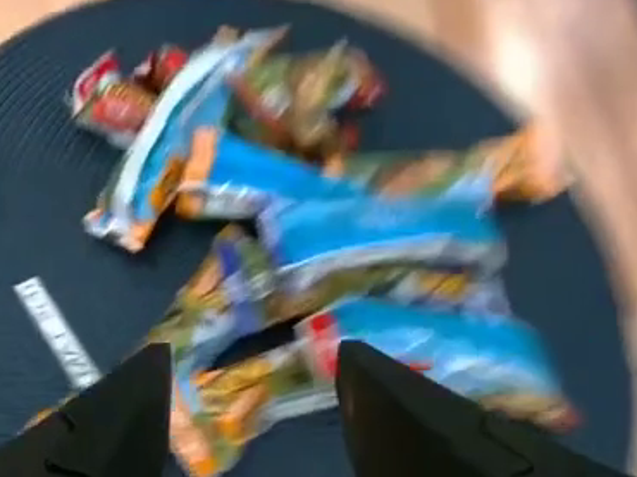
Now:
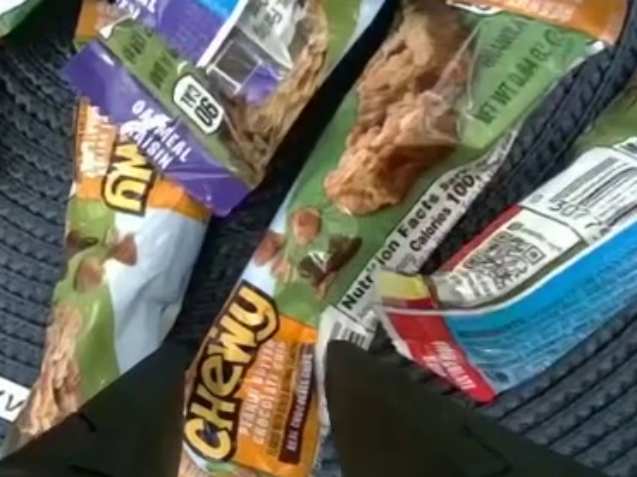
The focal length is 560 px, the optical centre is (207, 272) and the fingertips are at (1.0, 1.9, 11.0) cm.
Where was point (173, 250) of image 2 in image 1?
[222, 336]
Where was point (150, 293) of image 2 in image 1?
[205, 347]
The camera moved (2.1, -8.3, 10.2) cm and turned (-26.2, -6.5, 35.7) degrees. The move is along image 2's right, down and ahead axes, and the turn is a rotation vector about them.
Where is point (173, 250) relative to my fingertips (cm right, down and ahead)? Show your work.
Match in image 1: (222, 336)
Lens distortion: small
Corrected for the turn = (222, 336) rotated by (26.2, 6.5, -35.7) degrees = (240, 45)
Shift in y = 45 - 250 = -205 px
Pixels from centre = 45 - 272 = -227 px
Depth = (focal length * move down - pixels from centre * move ahead) / shift = (560 * (-8.3) - (-227) * 10.2) / (-205) = (-4648 - (-2315.4)) / (-205) = -2332.6 / (-205) = 11.4 cm
Right of the camera = (x - centre x) * depth / focal length = (173 - 207) * 11.4 / 560 = -0.7 cm
Down from the camera = (y - centre y) * depth / focal length = (250 - 272) * 11.4 / 560 = -0.4 cm
Offset = (right, down, depth) - fingertips = (-0.7, -0.4, 11.4) - (1.0, 1.9, 11.0) = (-1.7, -2.3, 0.4) cm
Between the fingers? no
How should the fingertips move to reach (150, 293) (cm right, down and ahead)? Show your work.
Match in image 1: (205, 347)
Lens distortion: small
Corrected for the turn = (205, 347) rotated by (26.2, 6.5, -35.7) degrees = (232, 66)
Shift in y = 66 - 293 = -227 px
Pixels from centre = 66 - 272 = -206 px
Depth = (focal length * move down - pixels from centre * move ahead) / shift = (560 * (-8.3) - (-206) * 10.2) / (-227) = (-4648 - (-2101.2)) / (-227) = -2546.8 / (-227) = 11.2 cm
Right of the camera = (x - centre x) * depth / focal length = (150 - 207) * 11.2 / 560 = -1.1 cm
Down from the camera = (y - centre y) * depth / focal length = (293 - 272) * 11.2 / 560 = 0.4 cm
Offset = (right, down, depth) - fingertips = (-1.1, 0.4, 11.2) - (1.0, 1.9, 11.0) = (-2.1, -1.5, 0.2) cm
Between the fingers? maybe
